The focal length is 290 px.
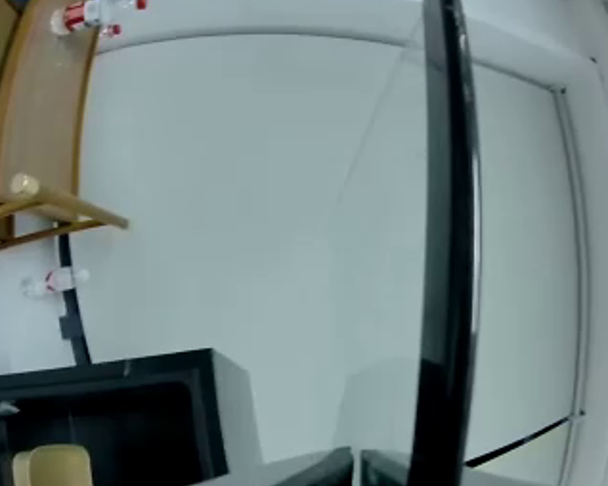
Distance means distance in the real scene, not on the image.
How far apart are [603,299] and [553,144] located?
33.21 inches

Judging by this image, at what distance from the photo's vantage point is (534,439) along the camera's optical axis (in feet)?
3.056

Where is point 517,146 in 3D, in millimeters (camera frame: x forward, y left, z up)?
(1112, -941, 492)

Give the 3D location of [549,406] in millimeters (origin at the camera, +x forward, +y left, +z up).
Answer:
(971, -1235, -786)

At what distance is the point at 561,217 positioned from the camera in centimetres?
110.3

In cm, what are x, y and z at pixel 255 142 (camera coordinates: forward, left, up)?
(97.9, 16.4, 33.4)

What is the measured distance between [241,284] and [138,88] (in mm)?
786

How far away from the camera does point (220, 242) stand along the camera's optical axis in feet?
3.031

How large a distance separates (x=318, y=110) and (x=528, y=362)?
1.386 m

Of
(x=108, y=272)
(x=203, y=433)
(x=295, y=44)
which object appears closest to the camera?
(x=203, y=433)

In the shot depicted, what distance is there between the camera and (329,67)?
104.3cm

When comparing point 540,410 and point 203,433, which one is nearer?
point 203,433

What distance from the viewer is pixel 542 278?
1046 millimetres

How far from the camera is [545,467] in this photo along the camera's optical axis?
0.917 m

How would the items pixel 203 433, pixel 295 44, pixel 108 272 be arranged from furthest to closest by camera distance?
1. pixel 295 44
2. pixel 108 272
3. pixel 203 433

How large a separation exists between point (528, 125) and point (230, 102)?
131.2cm

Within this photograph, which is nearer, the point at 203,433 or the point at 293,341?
the point at 203,433

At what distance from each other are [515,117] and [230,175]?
1271 millimetres

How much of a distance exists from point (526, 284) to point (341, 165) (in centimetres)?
94.3

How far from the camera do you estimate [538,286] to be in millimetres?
1039

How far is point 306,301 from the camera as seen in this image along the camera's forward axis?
0.930 m

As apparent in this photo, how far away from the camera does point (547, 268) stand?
105.7 centimetres

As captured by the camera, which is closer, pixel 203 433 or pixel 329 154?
pixel 203 433
